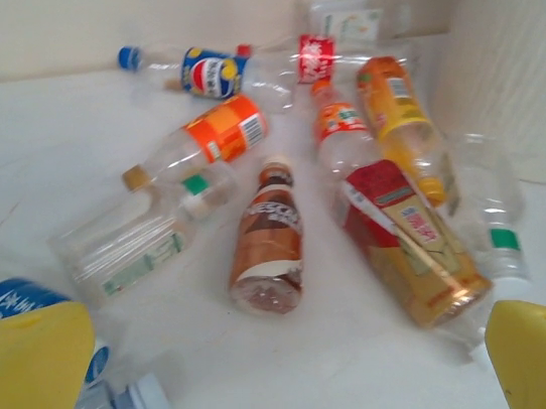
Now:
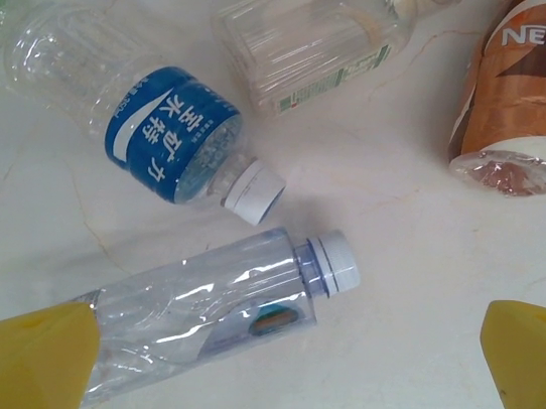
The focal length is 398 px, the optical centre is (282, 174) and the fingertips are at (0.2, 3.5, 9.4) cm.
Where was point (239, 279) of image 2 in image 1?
out of view
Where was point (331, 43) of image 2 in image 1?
[134, 238]
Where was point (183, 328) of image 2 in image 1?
out of view
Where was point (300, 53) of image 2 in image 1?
[111, 248]
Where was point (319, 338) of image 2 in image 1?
out of view
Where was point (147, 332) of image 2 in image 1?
out of view
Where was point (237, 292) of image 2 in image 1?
out of view
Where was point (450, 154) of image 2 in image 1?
[229, 289]
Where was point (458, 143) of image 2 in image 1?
[231, 280]
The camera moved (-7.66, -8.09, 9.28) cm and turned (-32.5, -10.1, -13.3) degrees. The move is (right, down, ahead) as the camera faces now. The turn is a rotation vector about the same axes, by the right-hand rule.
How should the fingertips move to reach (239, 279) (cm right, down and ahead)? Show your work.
Match in image 1: out of view, so can't triangulate
Depth by eye: about 19.6 cm
Right of the camera = (x - centre x) * depth / focal length = (239 - 282) * 19.6 / 398 = -2.1 cm
Down from the camera = (y - centre y) * depth / focal length = (279 - 174) * 19.6 / 398 = 5.2 cm
Offset = (right, down, depth) - fingertips = (-2.1, 5.2, 19.6) - (0.2, 3.5, 9.4) = (-2.3, 1.7, 10.2) cm
If I closed now, would that point be between the fingertips? no
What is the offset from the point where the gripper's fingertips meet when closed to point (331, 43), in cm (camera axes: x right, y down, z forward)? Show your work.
Match in image 1: (134, 238)
Lens distortion: small
With the camera's turn undone = (134, 238) rotated by (32.5, 10.1, 13.3) degrees = (217, -25)
Disparity in x = 217 - 331 = -114 px
Pixels from centre = 217 - 282 = -65 px
Depth = (focal length * move right - pixels from centre * move ahead) / disparity = (398 * (-7.66) - (-65) * 9.28) / (-114) = (-3048.68 - (-603.2)) / (-114) = -2445.48 / (-114) = 21.5 cm
Right of the camera = (x - centre x) * depth / focal length = (331 - 282) * 21.5 / 398 = 2.6 cm
Down from the camera = (y - centre y) * depth / focal length = (43 - 174) * 21.5 / 398 = -7.1 cm
Offset = (right, down, depth) - fingertips = (2.6, -7.1, 21.5) - (0.2, 3.5, 9.4) = (2.4, -10.6, 12.1) cm
If I closed now, would that point be between the fingertips? no
